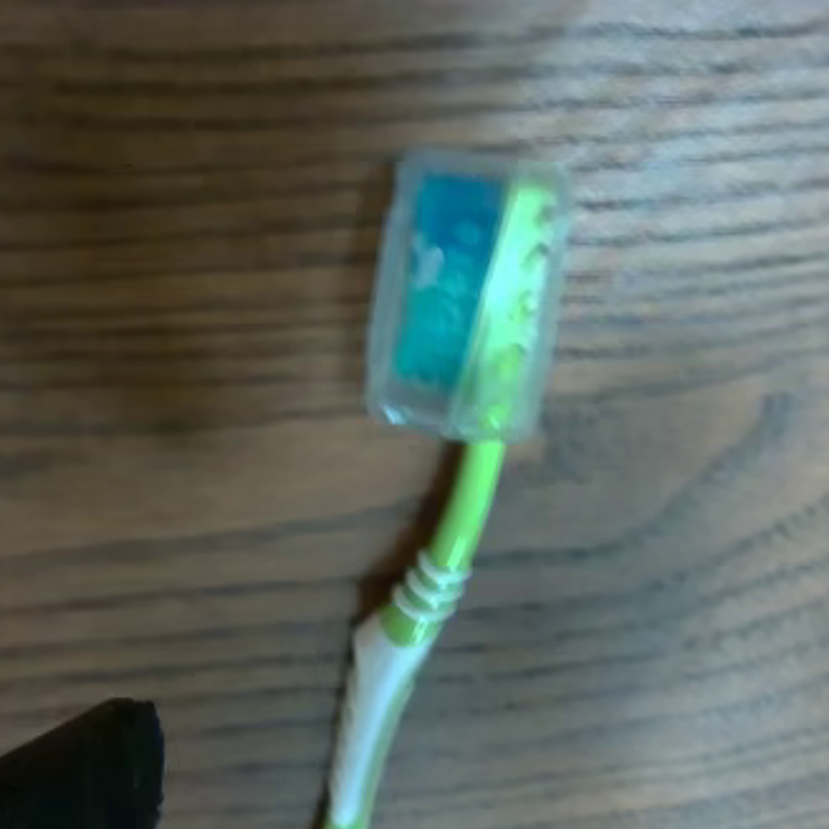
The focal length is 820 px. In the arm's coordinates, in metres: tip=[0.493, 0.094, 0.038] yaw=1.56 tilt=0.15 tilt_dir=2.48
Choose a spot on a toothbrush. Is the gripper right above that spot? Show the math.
Toothbrush: pixel (471, 264)
Going straight down, the gripper lands at: (492, 571)
Error right in the picture ≈ -0.004 m
Error up in the picture ≈ 0.052 m
Picture right, in the arm's axes = (cos(yaw), sin(yaw)) = (cos(1.56), sin(1.56)) = (0.011, 1.000)
Picture up, in the arm's axes = (-sin(yaw), cos(yaw)) = (-1.000, 0.011)
Move = error right × picture right + error up × picture up = -0.004 × (0.011, 1.000) + 0.052 × (-1.000, 0.011) = (-0.052, -0.003) m
New position = tip + move = (0.493, 0.094) + (-0.052, -0.003) = (0.441, 0.091) m
Length of the move = √((-0.052)² + (-0.003)²) = 0.052 m
Lined up (within 0.02 m)? 0.052 ≥ 0.02, so no
